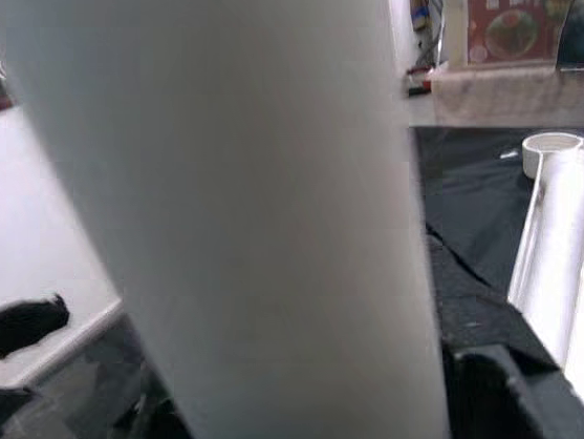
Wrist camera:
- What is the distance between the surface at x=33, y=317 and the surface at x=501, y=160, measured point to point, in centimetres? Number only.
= 50.9
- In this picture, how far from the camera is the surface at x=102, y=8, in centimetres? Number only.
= 4.1
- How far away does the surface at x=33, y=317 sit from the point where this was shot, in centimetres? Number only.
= 23.1
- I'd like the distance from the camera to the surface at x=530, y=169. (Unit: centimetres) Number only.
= 46.6
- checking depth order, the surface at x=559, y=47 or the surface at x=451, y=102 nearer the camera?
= surface at x=559, y=47
